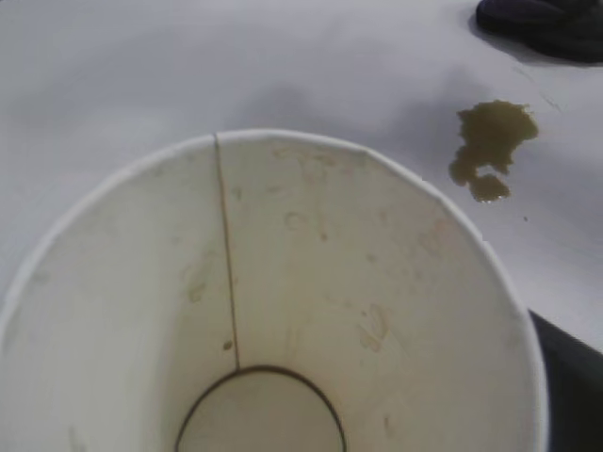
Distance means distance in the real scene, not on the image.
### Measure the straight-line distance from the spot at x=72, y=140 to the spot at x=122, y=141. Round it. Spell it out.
One inch.

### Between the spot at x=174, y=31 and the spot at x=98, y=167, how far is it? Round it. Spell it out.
Four inches.

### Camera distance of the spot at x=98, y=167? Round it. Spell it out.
Ten inches.

